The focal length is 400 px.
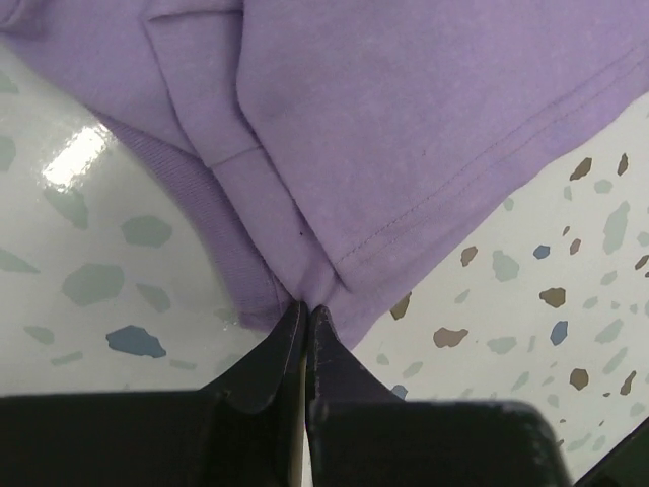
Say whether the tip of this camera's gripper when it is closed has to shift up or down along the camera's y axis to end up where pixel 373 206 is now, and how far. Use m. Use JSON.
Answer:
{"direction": "up", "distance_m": 0.040}

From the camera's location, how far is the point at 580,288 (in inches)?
8.29

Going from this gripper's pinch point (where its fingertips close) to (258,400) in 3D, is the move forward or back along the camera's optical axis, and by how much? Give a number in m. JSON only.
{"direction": "back", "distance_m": 0.082}

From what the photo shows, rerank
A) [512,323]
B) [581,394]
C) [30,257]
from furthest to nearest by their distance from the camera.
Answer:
1. [581,394]
2. [512,323]
3. [30,257]

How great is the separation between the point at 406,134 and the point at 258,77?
0.056m

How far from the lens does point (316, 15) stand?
4.80 inches

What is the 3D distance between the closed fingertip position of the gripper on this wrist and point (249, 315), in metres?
0.025

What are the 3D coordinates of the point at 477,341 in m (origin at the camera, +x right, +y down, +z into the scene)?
(0.075, 0.048, 0.201)

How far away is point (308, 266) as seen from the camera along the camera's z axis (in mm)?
151

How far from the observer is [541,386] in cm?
23.0

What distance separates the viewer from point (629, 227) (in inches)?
8.07

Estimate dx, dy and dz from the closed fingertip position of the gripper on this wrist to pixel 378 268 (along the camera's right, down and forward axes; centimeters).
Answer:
(2.7, -1.6, 0.9)

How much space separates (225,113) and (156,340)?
0.089m

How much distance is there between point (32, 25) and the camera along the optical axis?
0.343 feet

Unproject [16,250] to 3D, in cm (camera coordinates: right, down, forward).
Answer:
(-10.2, 0.1, 12.6)

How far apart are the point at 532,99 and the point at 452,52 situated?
0.137 feet

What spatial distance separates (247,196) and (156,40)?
0.054 metres

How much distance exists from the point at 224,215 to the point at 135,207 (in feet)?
0.096

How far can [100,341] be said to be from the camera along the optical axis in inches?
5.70

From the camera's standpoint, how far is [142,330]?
5.83 inches

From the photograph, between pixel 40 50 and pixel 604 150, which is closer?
pixel 40 50

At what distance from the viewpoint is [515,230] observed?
0.183m

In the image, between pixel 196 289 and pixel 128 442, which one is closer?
pixel 128 442

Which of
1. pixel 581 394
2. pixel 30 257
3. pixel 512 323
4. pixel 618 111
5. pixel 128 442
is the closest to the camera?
pixel 128 442

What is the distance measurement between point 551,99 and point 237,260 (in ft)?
0.458

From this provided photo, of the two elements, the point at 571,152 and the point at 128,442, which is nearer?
the point at 128,442

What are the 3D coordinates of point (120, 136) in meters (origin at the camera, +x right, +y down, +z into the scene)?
(-0.065, -0.034, 0.121)
